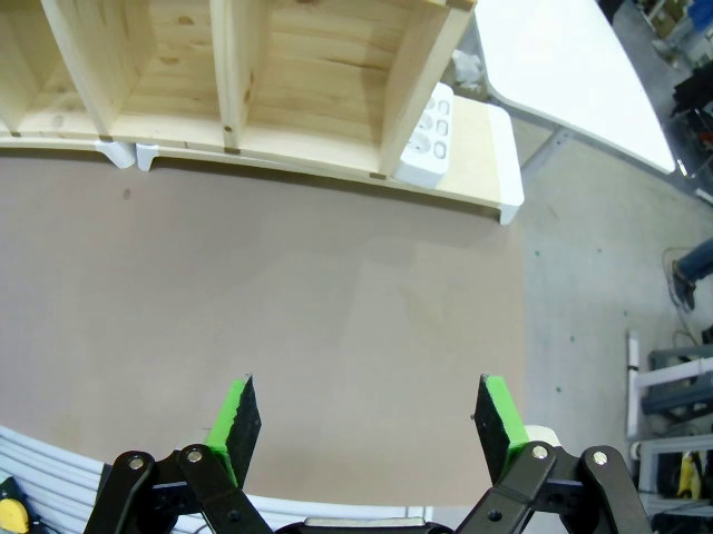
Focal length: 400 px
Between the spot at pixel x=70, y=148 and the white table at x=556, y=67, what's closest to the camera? spot at pixel x=70, y=148
